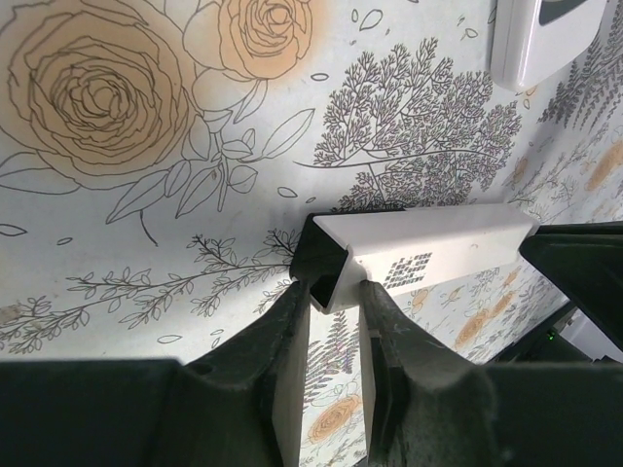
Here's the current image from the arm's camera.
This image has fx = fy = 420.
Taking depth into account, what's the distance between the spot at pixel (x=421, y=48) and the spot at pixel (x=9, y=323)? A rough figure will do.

Around 14 centimetres, point to point.

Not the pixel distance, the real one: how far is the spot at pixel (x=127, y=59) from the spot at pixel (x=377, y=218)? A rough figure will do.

Around 10 centimetres.

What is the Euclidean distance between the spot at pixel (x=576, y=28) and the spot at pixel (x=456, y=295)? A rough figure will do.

About 17 centimetres apart.

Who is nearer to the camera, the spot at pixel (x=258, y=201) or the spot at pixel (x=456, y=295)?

the spot at pixel (x=258, y=201)

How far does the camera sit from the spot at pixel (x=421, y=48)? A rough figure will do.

The camera is 14 centimetres from the spot at pixel (x=421, y=48).

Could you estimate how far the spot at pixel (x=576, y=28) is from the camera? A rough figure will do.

Estimated at 15 centimetres.

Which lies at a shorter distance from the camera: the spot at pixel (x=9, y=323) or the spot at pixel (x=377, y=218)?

The nearer one is the spot at pixel (x=9, y=323).

